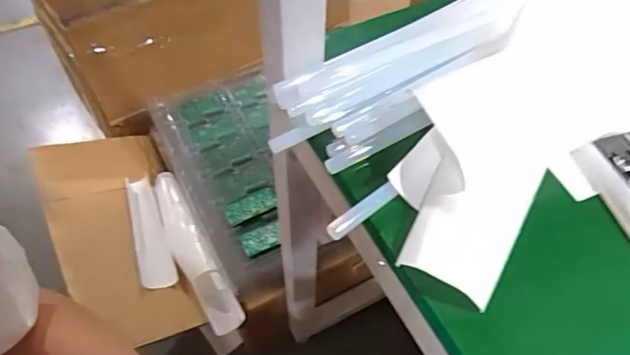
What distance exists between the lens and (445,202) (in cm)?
31.1

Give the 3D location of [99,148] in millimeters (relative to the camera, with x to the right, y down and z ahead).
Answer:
(-437, -58, 986)

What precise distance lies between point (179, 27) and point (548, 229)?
2.609ft

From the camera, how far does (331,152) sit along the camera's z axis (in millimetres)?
351

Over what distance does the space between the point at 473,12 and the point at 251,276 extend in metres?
0.555

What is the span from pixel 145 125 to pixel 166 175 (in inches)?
7.57

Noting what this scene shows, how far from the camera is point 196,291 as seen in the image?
2.722 feet

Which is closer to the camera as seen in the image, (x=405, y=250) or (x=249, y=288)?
(x=405, y=250)

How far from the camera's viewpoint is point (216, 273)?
81.6 cm

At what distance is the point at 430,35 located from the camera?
0.403 meters

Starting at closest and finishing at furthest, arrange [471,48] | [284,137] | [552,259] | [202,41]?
1. [284,137]
2. [471,48]
3. [552,259]
4. [202,41]

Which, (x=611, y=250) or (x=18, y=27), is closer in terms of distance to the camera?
(x=611, y=250)

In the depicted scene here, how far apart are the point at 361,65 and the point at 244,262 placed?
50.8 cm

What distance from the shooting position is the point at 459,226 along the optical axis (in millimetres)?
303

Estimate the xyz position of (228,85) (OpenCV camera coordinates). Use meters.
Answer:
(-0.189, -0.202, 1.066)

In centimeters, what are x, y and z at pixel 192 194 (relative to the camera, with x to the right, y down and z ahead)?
(-22.6, 3.1, 89.7)

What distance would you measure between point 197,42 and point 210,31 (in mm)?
49

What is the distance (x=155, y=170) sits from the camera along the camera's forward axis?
1.003 metres

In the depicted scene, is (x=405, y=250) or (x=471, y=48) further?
(x=471, y=48)

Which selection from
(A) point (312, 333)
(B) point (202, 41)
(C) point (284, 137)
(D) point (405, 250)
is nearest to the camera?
(D) point (405, 250)

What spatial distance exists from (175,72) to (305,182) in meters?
0.790

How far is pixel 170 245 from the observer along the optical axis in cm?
87.7

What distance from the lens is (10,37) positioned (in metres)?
1.617
